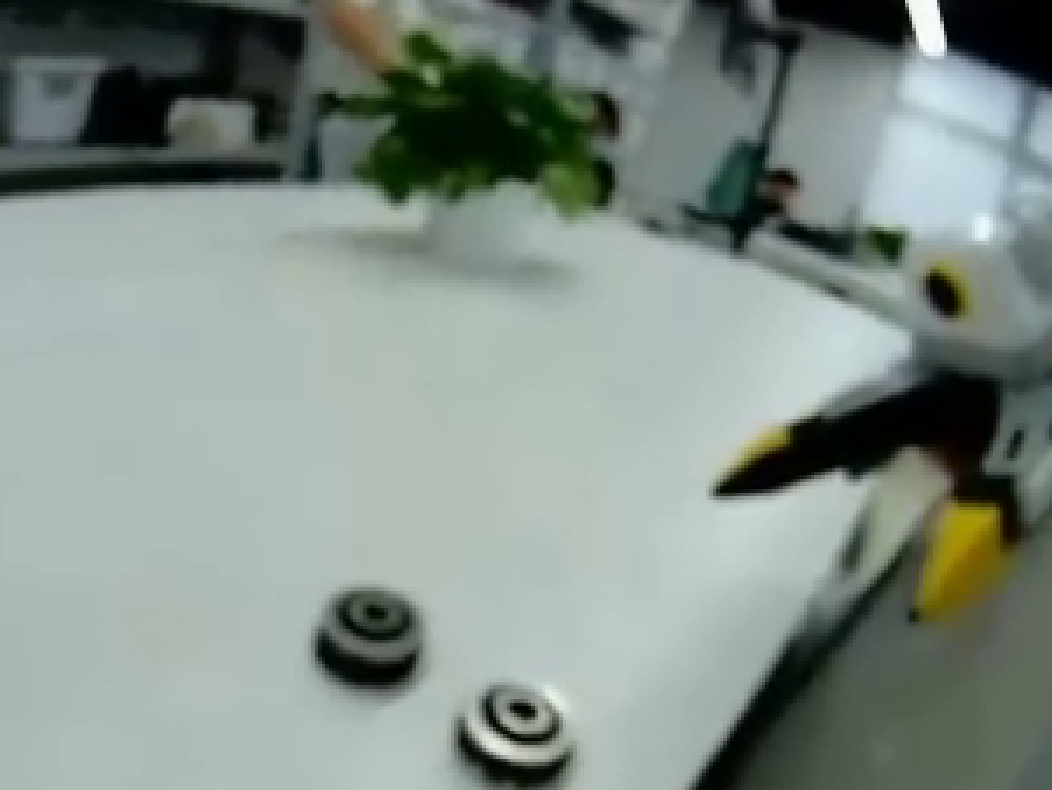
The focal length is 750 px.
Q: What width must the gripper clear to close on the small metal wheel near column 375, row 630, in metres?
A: 0.040 metres.
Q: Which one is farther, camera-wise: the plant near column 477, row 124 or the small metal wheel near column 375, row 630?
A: The plant.
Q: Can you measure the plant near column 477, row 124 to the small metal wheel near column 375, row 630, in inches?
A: 29.7 inches.
